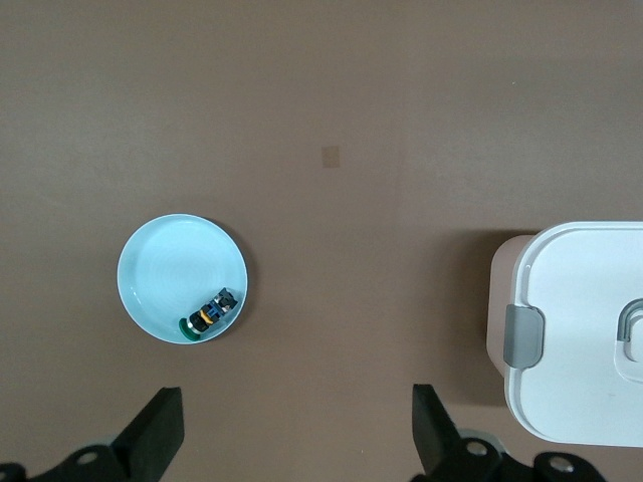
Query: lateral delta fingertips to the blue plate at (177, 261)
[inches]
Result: 8.0 inches left
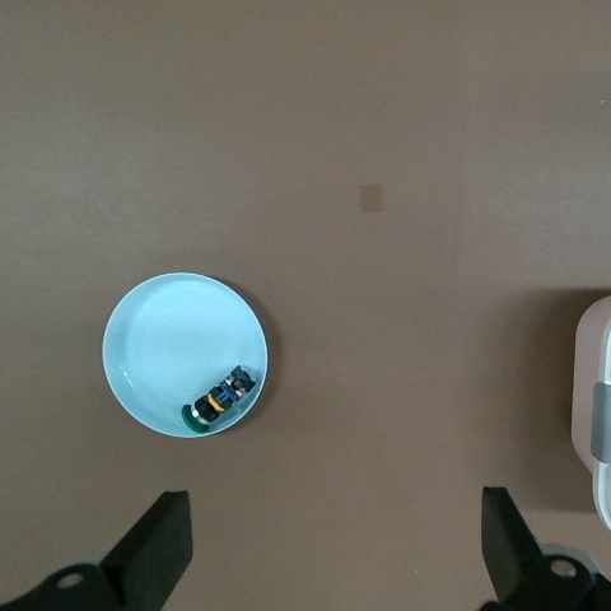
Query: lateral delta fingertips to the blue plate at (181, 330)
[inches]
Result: 8.1 inches left
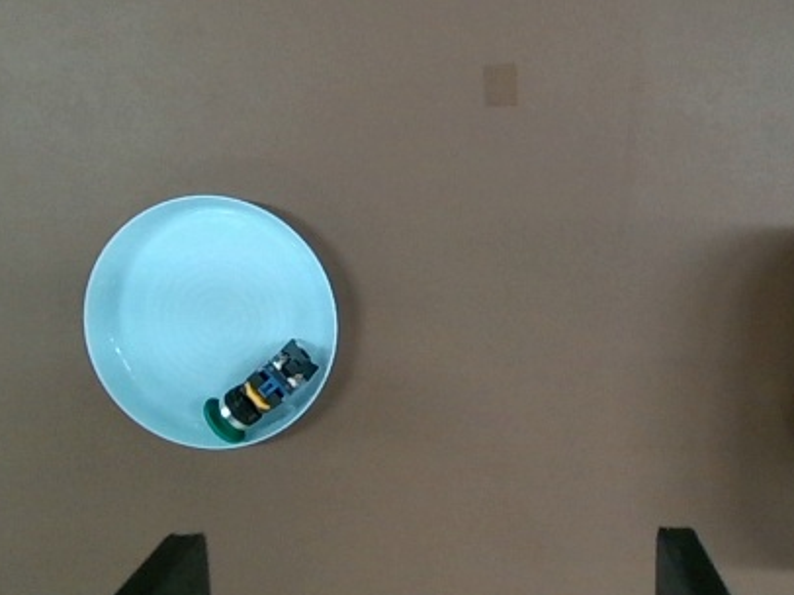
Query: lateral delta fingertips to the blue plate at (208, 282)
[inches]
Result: 7.7 inches left
